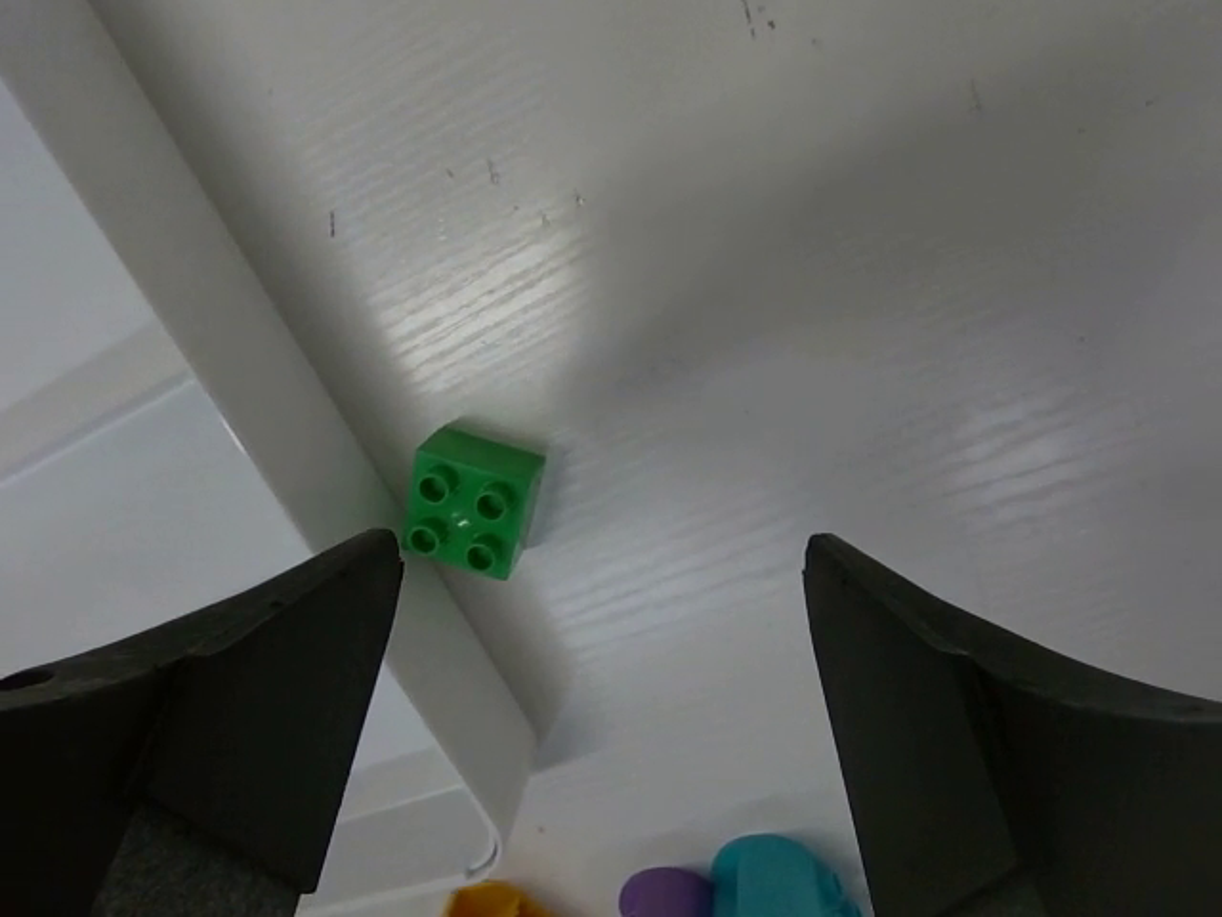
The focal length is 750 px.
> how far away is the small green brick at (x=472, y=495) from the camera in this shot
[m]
Approximately 0.199 m
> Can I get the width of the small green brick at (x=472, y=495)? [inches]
Approximately 1.3 in
